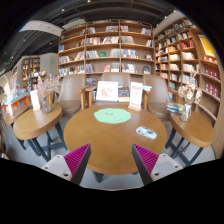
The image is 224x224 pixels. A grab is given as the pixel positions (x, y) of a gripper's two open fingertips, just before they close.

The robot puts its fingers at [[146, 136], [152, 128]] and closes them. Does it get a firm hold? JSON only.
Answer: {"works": false, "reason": "slips"}

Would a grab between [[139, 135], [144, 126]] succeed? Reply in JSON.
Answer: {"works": true}

